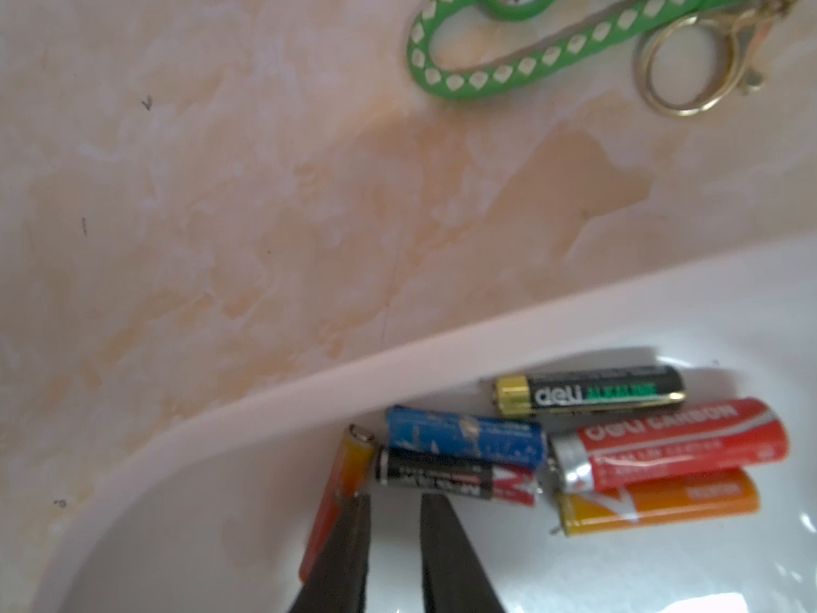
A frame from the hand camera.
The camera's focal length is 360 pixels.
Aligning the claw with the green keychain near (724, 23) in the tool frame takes 8.6 cm to the right and 10.8 cm up.
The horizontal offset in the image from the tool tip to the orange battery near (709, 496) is 7.7 cm to the right.
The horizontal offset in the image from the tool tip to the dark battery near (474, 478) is 2.2 cm to the right.
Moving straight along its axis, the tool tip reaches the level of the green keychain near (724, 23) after 5.3 cm.
